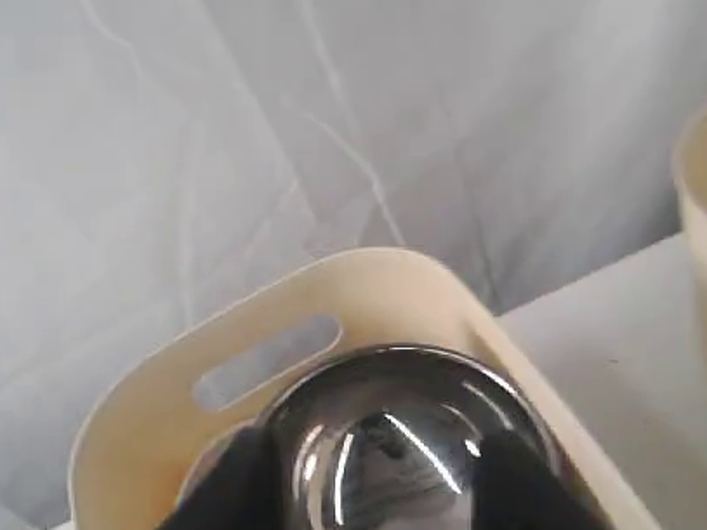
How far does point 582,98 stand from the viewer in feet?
1.725

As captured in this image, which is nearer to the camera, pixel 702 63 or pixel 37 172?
pixel 37 172

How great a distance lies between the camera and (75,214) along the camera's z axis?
18.59 inches

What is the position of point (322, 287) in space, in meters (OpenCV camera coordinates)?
(-0.015, 0.011, 0.418)

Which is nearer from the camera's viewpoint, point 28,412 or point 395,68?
point 395,68

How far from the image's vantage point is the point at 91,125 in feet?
1.451

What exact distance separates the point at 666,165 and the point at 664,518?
0.838 ft

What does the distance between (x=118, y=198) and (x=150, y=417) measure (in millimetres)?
132

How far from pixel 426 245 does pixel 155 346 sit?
188 mm

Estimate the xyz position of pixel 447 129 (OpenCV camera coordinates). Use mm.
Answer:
(56, -81, 511)

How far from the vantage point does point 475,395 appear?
1.191 ft

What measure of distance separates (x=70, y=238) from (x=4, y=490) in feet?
0.703

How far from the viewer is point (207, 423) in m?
0.435

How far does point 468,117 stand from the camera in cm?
51.0

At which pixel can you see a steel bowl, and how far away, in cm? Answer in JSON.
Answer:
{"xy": [395, 483], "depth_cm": 35.6}

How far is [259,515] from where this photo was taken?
9.5cm

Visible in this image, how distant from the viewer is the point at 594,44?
1.647 ft

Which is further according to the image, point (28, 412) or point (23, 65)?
point (28, 412)
